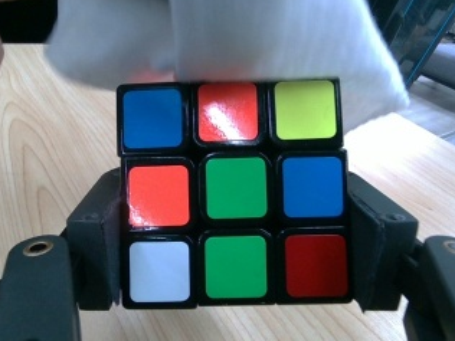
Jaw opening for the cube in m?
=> 0.059 m
